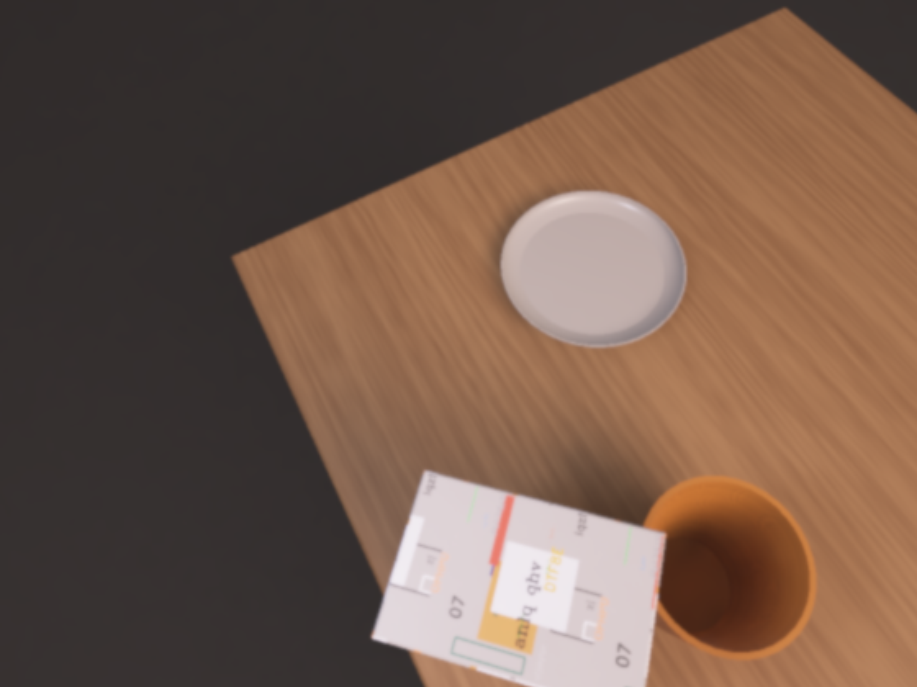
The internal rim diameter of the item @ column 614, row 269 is 14.1cm.
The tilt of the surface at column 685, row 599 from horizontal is 0 degrees.
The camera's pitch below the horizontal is 64 degrees.
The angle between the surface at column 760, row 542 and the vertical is 8 degrees.
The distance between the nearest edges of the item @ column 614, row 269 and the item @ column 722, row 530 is 13.0cm.
